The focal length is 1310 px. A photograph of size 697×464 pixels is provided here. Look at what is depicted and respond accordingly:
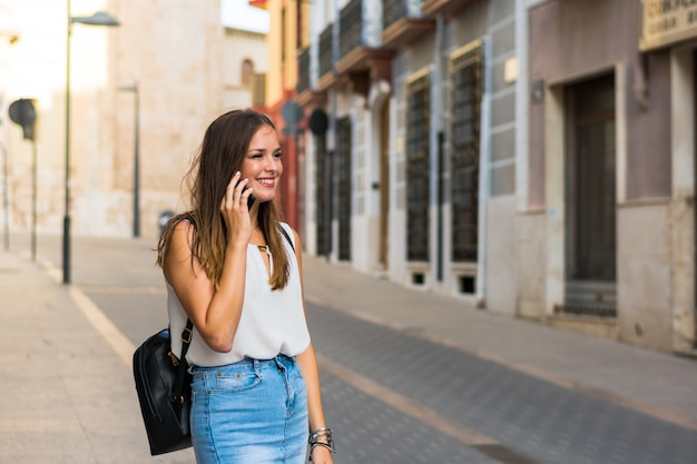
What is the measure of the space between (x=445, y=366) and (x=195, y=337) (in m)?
8.42

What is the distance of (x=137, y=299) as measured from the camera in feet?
56.5

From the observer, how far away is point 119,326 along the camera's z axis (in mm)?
13898

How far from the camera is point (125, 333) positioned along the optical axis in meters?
13.3

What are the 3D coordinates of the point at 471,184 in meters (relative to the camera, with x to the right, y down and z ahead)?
(1.80, -0.70, 19.16)

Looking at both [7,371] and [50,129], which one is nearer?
[7,371]

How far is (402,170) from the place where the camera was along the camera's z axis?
76.1ft

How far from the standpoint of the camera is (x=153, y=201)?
51500 mm

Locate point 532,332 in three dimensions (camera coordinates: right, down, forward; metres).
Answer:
(2.14, 1.17, 15.22)

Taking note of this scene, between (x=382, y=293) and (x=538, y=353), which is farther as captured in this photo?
(x=382, y=293)

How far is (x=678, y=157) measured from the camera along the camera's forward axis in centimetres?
1332

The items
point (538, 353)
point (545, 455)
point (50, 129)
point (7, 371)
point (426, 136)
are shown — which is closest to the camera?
point (545, 455)

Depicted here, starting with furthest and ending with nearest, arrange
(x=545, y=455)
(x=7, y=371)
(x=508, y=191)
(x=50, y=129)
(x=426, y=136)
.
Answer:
(x=50, y=129) > (x=426, y=136) > (x=508, y=191) > (x=7, y=371) > (x=545, y=455)

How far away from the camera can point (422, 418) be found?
8836 mm

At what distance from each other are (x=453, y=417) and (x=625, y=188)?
639 centimetres

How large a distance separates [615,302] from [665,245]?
1.76 meters

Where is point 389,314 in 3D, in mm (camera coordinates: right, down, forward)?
(527, 1069, 16969)

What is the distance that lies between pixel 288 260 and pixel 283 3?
32.1m

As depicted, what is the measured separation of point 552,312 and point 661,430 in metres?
7.50

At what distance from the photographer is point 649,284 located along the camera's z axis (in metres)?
13.8

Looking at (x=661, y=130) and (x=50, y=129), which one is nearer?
(x=661, y=130)

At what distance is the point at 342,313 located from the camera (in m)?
16.9

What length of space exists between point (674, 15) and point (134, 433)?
7.77 metres
